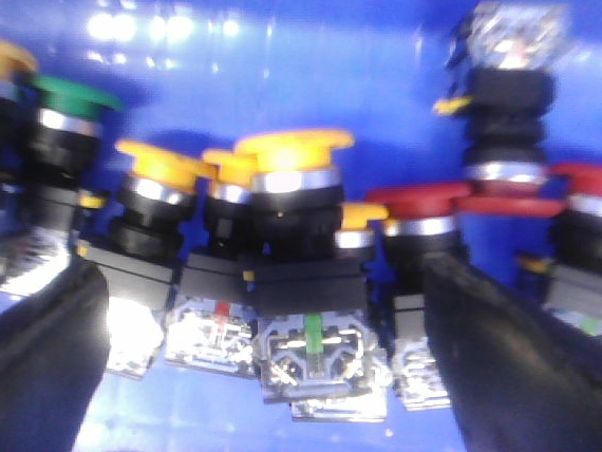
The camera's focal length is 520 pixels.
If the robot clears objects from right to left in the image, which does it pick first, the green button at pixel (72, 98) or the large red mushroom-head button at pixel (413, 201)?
the large red mushroom-head button

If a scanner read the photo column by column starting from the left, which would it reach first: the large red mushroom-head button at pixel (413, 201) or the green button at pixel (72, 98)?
the green button

